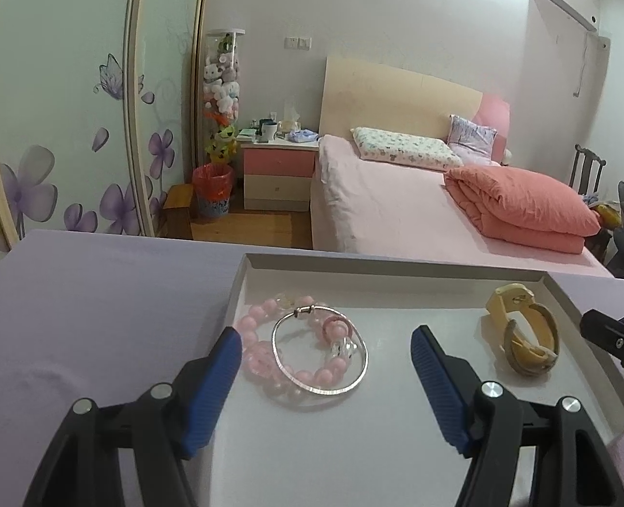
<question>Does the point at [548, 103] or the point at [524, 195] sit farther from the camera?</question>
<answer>point at [548, 103]</answer>
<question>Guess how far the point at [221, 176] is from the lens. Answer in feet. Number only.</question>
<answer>5.5</answer>
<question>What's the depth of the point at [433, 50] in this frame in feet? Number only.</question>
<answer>5.3</answer>
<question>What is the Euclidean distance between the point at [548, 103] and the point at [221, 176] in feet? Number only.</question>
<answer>9.1</answer>
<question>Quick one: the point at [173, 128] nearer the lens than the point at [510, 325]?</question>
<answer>no</answer>
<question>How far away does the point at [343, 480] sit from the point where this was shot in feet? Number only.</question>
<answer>0.4</answer>
